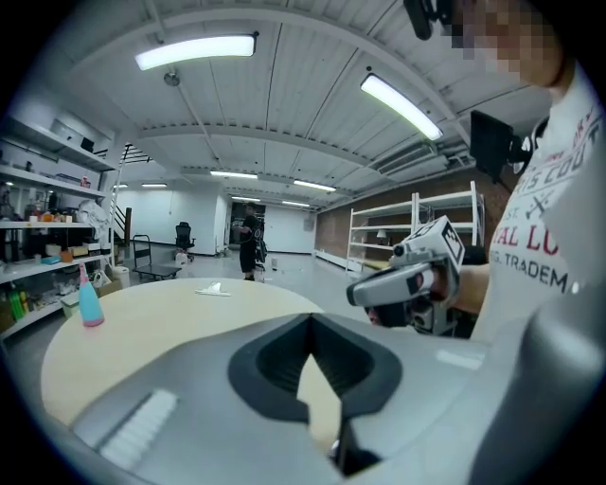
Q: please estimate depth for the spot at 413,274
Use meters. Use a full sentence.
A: The spot at 413,274 sits 0.124 m from the camera.
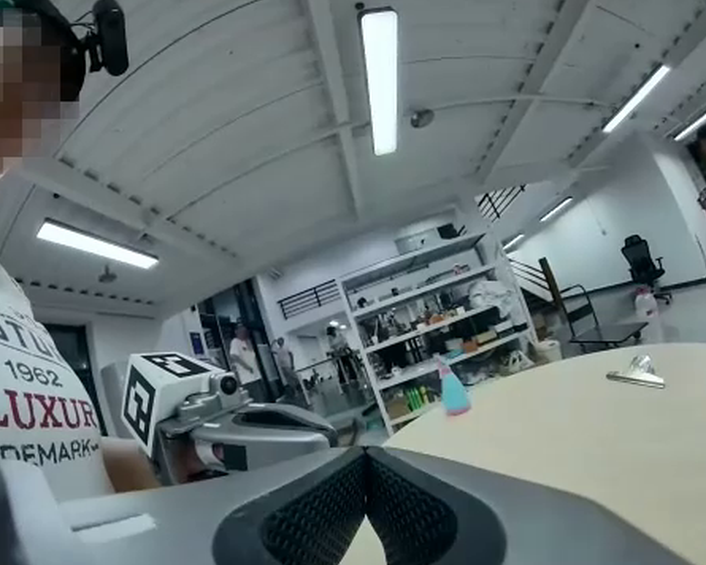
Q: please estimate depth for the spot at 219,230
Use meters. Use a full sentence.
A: The spot at 219,230 sits 2.675 m from the camera.
